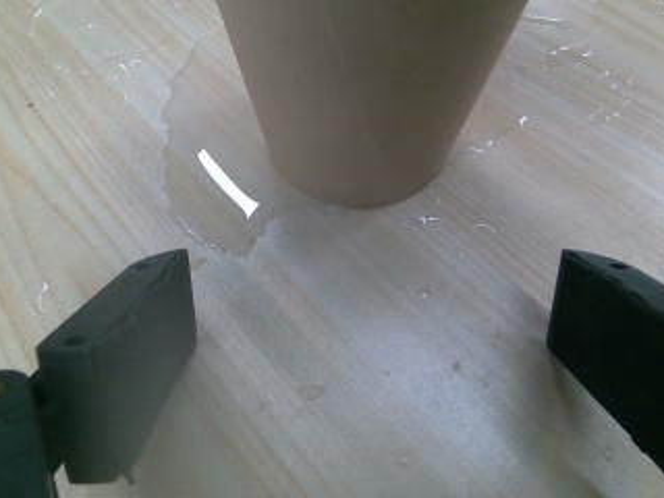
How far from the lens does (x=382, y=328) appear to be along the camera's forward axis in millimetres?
103

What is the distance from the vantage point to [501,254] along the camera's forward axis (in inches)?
4.42

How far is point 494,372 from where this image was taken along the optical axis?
0.323ft

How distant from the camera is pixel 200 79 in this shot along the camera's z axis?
0.470 feet

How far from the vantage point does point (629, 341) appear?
0.071 metres

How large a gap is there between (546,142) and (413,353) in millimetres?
75

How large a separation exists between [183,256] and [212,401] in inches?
1.34

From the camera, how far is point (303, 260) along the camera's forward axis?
4.40 inches

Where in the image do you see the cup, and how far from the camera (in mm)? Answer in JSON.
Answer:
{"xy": [370, 94], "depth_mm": 81}

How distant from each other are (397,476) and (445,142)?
7.3cm

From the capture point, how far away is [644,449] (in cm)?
6.9

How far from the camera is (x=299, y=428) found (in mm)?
93

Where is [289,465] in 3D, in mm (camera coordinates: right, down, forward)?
(-8, 43, 90)

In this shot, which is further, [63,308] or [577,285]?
[63,308]

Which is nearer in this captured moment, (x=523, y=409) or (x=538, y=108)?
(x=523, y=409)

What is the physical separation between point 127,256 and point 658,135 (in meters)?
0.151

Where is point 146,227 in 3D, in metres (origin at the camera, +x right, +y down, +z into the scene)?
(-0.048, -0.006, 0.117)
